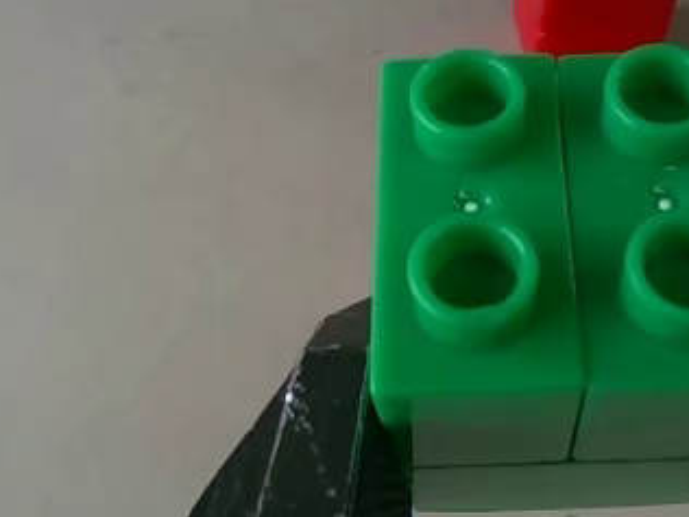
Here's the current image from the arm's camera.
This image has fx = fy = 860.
Does a 3 cm opening suffice to grasp the green brick at 474,337 across its width? (Y/N) -> Y.
Length of the green brick at 474,337 in centimeters? Leave out the unit. -> 3.7
What is the distance between the camera and the green brick at 474,337 in centimeters? Leave out the unit. -> 6.8
